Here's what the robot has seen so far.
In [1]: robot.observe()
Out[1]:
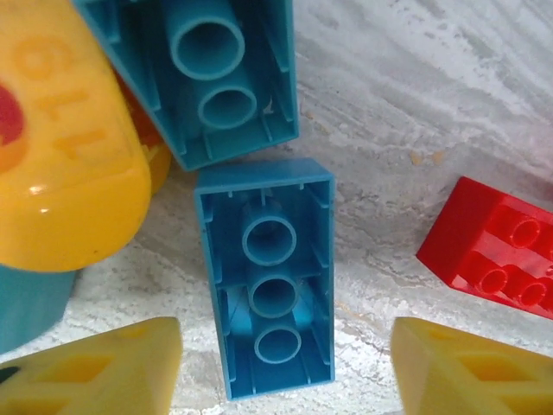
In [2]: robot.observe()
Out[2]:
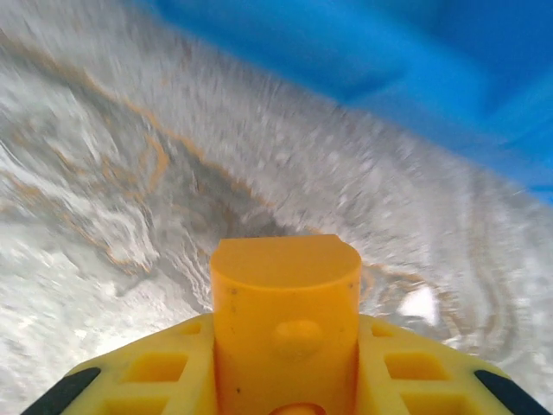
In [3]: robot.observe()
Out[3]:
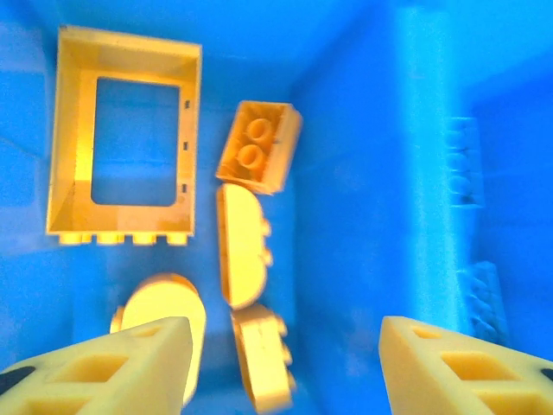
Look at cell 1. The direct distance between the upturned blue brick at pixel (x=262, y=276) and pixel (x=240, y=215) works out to 0.6 inches.
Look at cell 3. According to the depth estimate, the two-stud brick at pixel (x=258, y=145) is 7.5 inches from the camera.
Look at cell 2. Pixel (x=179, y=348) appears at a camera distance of 2.8 inches.
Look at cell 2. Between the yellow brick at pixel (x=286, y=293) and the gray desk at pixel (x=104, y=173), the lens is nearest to the yellow brick.
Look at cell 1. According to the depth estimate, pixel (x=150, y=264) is 4.0 inches from the camera.
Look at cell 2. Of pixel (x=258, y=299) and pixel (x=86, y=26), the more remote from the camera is pixel (x=86, y=26).
